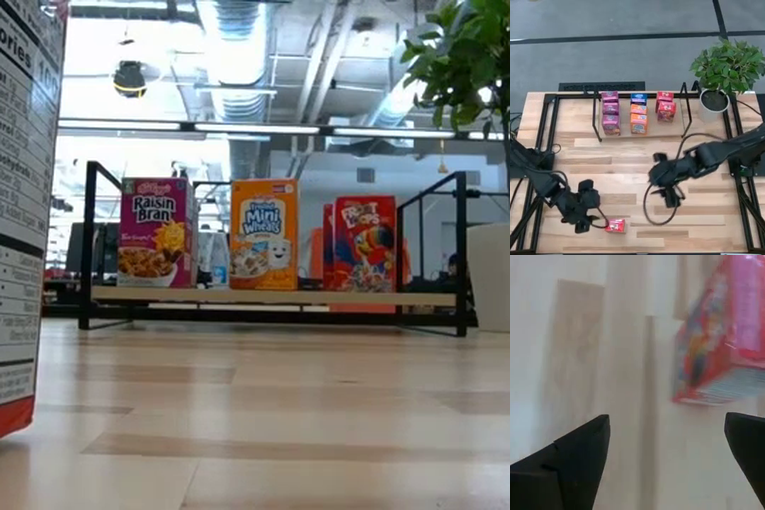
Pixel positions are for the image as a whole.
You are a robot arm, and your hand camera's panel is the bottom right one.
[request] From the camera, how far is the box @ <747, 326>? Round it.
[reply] Somewhere near 11 cm.
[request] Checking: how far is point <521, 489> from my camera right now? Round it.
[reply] Depth: 5 cm.
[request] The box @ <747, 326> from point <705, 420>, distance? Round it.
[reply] Around 13 cm.
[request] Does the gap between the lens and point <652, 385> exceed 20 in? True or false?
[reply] false
